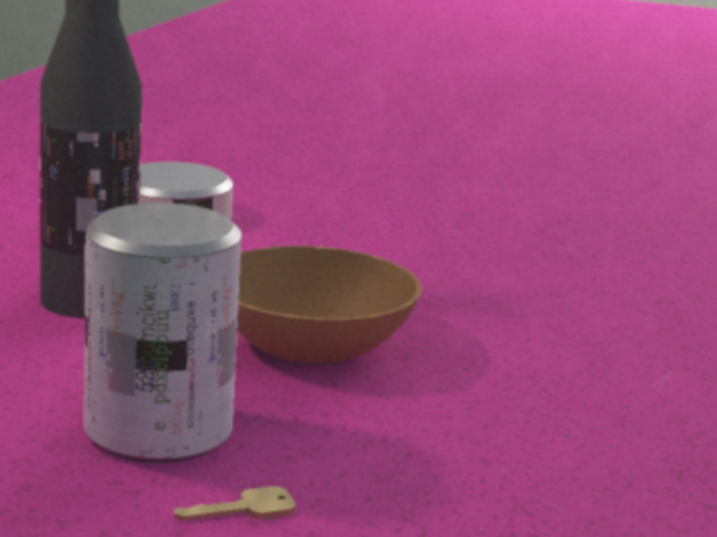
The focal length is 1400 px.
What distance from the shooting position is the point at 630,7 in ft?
7.273

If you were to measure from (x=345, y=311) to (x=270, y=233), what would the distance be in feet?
0.591

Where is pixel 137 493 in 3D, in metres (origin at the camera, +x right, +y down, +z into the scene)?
(-0.101, 0.103, 0.639)

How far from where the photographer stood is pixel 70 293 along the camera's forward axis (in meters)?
0.828

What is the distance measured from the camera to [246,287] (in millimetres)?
840

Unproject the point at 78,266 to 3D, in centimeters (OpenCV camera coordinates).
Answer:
(-16.6, -0.1, 82.2)

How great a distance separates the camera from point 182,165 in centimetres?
104.1

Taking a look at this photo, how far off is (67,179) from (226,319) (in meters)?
0.195

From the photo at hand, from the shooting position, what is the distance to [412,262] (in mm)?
974

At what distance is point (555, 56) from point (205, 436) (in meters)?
1.195

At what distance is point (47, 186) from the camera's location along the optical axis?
81.5 centimetres

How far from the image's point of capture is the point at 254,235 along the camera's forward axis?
1007 millimetres

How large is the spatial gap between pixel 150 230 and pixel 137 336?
0.165 ft

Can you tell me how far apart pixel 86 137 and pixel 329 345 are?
186 mm

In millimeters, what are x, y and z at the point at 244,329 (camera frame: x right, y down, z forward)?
(-63, 34, 775)

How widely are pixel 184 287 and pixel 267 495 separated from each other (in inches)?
4.03

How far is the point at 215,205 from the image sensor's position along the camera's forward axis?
992 millimetres

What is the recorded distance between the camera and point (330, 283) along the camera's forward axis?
86.0 centimetres
